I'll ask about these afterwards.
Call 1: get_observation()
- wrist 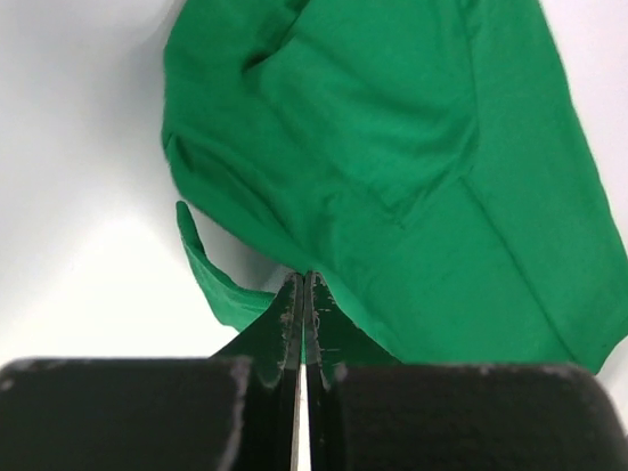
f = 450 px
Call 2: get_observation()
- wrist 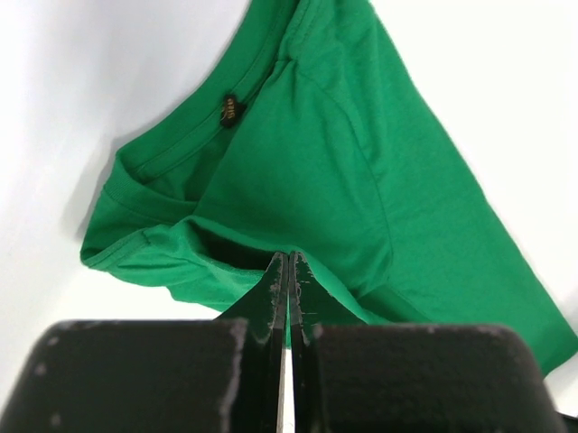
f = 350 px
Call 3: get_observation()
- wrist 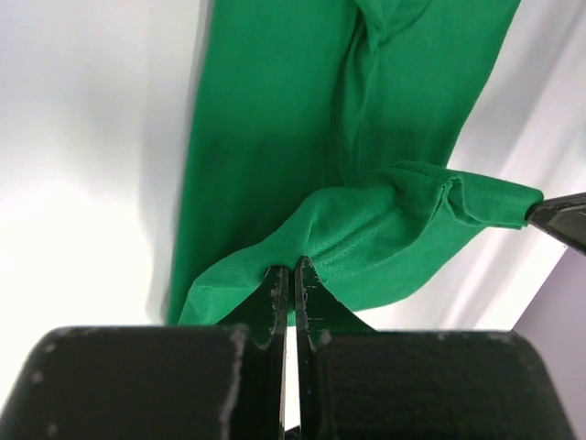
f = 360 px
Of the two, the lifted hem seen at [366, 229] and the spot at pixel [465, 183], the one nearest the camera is the lifted hem seen at [366, 229].
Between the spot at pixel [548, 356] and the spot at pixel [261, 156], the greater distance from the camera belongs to the spot at pixel [548, 356].
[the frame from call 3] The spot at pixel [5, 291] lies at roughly 162 millimetres from the camera.
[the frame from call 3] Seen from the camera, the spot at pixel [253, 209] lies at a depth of 202 millimetres.
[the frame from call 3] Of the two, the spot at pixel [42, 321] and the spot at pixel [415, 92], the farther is the spot at pixel [415, 92].
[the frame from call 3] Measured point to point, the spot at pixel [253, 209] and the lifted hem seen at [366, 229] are 64 millimetres apart.
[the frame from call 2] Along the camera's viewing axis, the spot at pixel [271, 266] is 125 millimetres out.
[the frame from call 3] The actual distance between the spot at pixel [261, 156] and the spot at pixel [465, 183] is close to 124 millimetres.
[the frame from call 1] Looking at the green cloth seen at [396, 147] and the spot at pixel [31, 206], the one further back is the green cloth seen at [396, 147].
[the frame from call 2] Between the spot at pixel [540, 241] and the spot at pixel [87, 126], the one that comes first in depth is the spot at pixel [87, 126].
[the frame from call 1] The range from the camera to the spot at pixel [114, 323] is 273 millimetres.
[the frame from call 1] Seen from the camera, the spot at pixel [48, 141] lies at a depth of 223 millimetres.
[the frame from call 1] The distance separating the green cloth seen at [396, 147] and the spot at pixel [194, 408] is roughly 284 millimetres.
